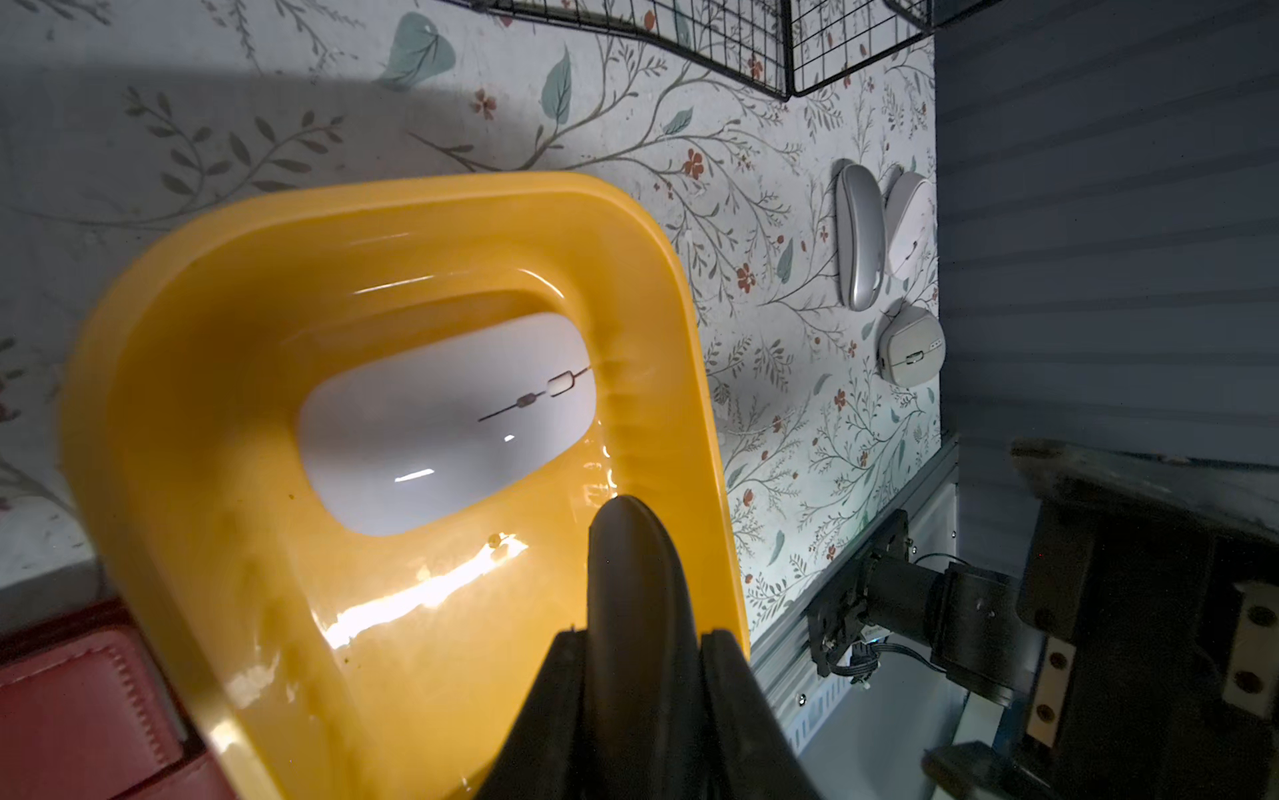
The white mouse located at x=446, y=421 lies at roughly 6 inches from the camera.
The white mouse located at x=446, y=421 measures 2 inches across.
